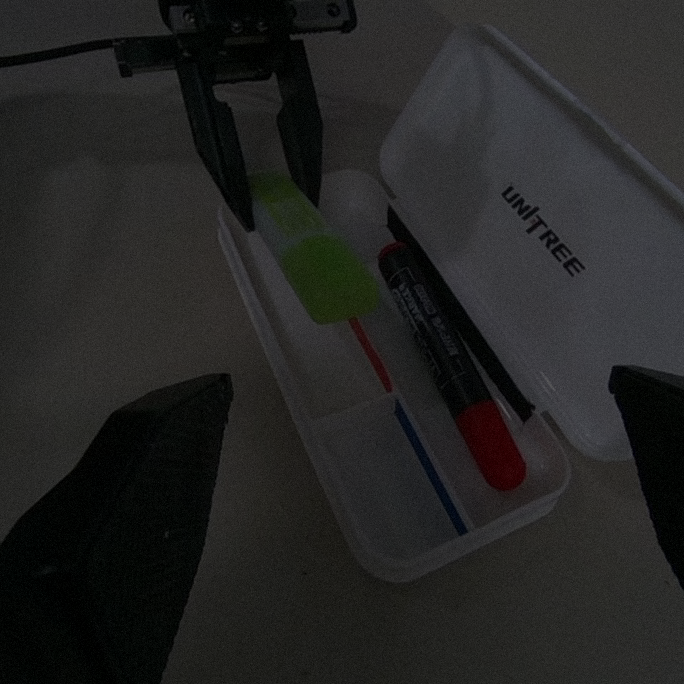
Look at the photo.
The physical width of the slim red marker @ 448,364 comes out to 0.017 metres.
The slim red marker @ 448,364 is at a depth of 0.232 metres.
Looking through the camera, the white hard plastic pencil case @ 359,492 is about 0.215 metres away.
